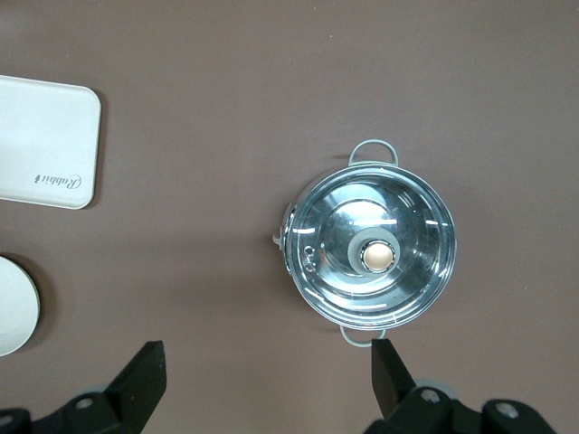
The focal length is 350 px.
- point (385, 395) distance to camera (millimeters): 126
- point (251, 395) distance to camera (millimeters): 666
- point (312, 98) distance to camera (millimeters): 612
- point (15, 136) distance to camera (millimeters): 635
- point (497, 330) distance to camera (millimeters): 637
- point (482, 416) distance to camera (millimeters): 98
- depth of point (14, 98) (millimeters): 629
